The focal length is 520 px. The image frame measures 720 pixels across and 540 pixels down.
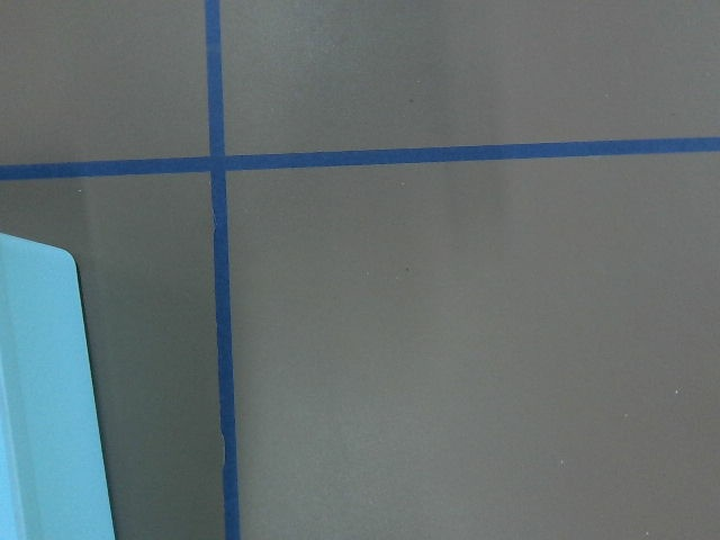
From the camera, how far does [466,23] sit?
0.358 meters

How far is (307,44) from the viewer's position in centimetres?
35.4

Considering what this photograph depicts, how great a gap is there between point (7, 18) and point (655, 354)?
50.0cm

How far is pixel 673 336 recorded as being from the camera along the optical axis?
362 millimetres

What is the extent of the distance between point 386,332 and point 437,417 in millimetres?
69

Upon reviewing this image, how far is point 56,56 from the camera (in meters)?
0.349

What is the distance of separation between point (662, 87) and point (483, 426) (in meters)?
0.268

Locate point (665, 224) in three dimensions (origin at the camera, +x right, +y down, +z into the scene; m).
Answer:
(0.213, -0.031, 0.362)

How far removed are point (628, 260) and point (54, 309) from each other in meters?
0.372

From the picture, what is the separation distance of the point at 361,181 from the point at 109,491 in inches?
10.64

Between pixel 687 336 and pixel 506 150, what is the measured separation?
0.183m

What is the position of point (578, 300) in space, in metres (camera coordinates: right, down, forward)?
(0.152, 0.023, 0.360)

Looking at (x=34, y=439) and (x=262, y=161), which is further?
(x=262, y=161)

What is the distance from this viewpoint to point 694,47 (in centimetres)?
36.2

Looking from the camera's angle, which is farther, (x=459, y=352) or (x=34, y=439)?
(x=459, y=352)

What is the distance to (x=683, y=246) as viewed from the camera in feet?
1.189

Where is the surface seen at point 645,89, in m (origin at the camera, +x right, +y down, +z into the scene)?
(0.199, -0.125, 0.361)

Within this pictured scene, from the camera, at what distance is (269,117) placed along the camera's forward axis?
354 millimetres

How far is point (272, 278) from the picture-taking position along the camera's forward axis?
35.4 centimetres

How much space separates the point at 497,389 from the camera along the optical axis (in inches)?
14.13
